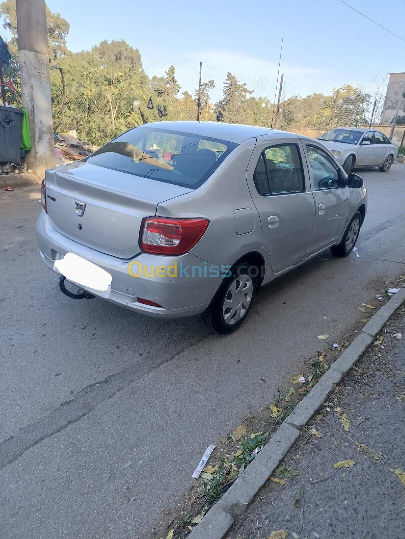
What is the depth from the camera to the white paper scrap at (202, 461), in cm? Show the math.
Opposite edges: (213, 444), (194, 478)
True size parallel to the image plane ≈ 22.6 cm
Size in pixels = sqrt((213 - 194)^2 + (478 - 444)^2) = 39 px
Focal length ≈ 390 px
Depth = focal length * true size / size in pixels = 390 * 22.6 / 39 = 226.0 cm
